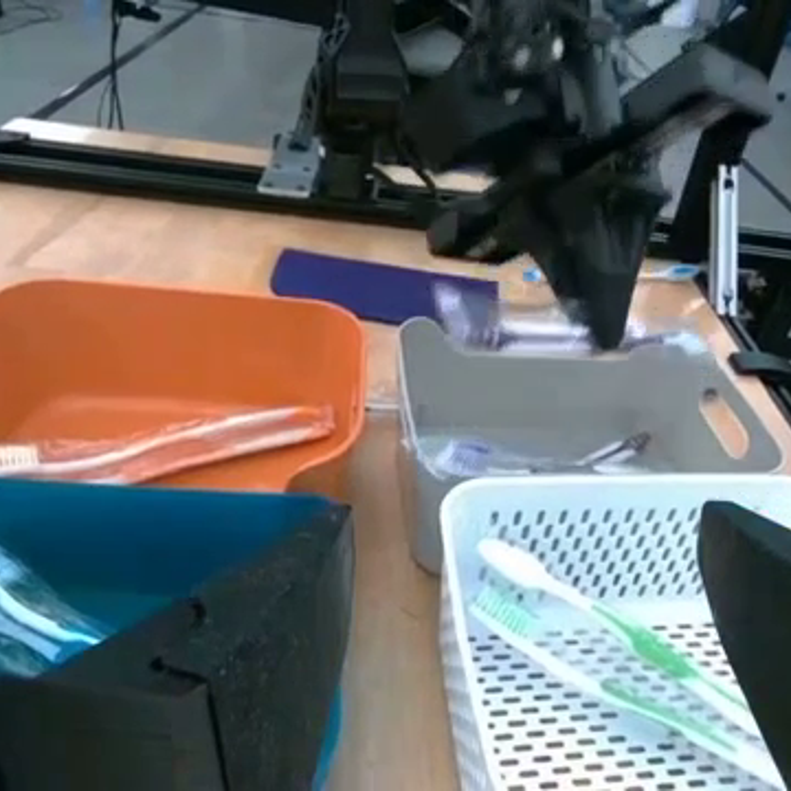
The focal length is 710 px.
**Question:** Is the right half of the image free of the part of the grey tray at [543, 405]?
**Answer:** no

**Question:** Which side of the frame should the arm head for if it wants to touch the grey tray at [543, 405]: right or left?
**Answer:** right

